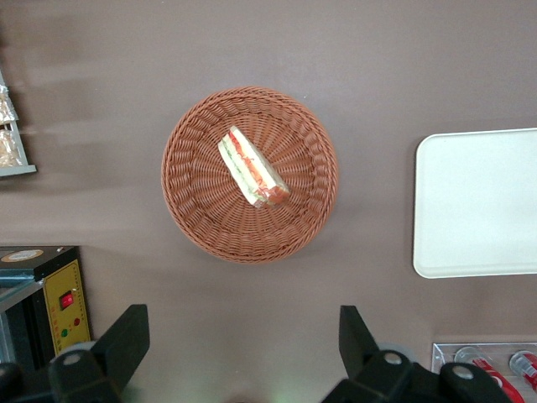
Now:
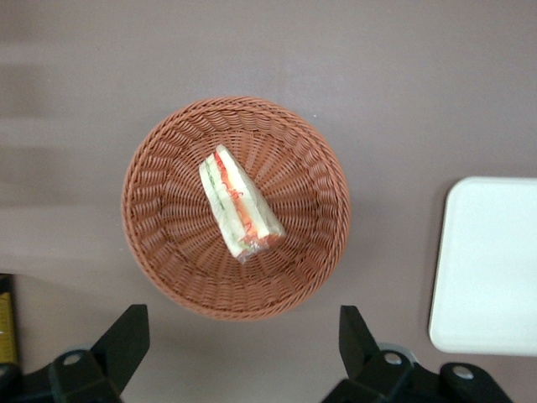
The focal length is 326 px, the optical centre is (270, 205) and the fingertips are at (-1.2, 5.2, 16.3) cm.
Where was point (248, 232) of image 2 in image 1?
[260, 186]
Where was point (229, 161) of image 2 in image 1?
[241, 137]
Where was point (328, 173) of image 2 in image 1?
[318, 140]
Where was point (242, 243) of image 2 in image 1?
[256, 193]
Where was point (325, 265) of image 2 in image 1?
[322, 212]
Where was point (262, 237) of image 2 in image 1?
[271, 188]
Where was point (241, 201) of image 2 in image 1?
[253, 164]
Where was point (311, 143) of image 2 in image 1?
[303, 118]
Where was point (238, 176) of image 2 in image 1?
[249, 147]
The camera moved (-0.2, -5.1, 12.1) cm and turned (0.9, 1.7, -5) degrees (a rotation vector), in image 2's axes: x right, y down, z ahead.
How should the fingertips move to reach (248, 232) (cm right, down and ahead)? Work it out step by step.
In image 1: (260, 186)
Lens distortion: small
With the camera's turn undone = (260, 186) rotated by (-0.9, -1.7, 5) degrees = (252, 190)
Disparity in y = 190 - 232 = -42 px
Pixels from centre = 190 - 205 = -15 px
Depth = (focal length * move down - pixels from centre * move ahead) / disparity = (326 * (-5.1) - (-15) * 12.1) / (-42) = (-1662.6 - (-181.5)) / (-42) = -1481.1 / (-42) = 35.3 cm
Right of the camera = (x - centre x) * depth / focal length = (248 - 270) * 35.3 / 326 = -2.4 cm
Down from the camera = (y - centre y) * depth / focal length = (232 - 205) * 35.3 / 326 = 2.9 cm
Offset = (right, down, depth) - fingertips = (-2.4, 2.9, 35.3) - (-1.2, 5.2, 16.3) = (-1.2, -2.3, 19.0) cm
Is that point where the fingertips would close? no
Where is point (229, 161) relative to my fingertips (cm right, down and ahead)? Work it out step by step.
In image 1: (241, 137)
Lens distortion: small
With the camera's turn undone = (241, 137) rotated by (-0.9, -1.7, 5) degrees = (237, 139)
Disparity in y = 139 - 161 = -22 px
Pixels from centre = 139 - 205 = -66 px
Depth = (focal length * move down - pixels from centre * move ahead) / disparity = (326 * (-5.1) - (-66) * 12.1) / (-22) = (-1662.6 - (-798.6)) / (-22) = -864 / (-22) = 39.3 cm
Right of the camera = (x - centre x) * depth / focal length = (229 - 270) * 39.3 / 326 = -4.9 cm
Down from the camera = (y - centre y) * depth / focal length = (161 - 205) * 39.3 / 326 = -5.3 cm
Offset = (right, down, depth) - fingertips = (-4.9, -5.3, 39.3) - (-1.2, 5.2, 16.3) = (-3.7, -10.5, 23.0) cm
Is that point where the fingertips would close? no
